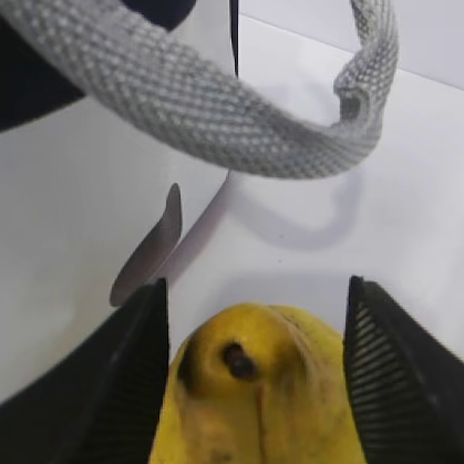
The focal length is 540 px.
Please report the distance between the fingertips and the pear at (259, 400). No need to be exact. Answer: 0.02 metres
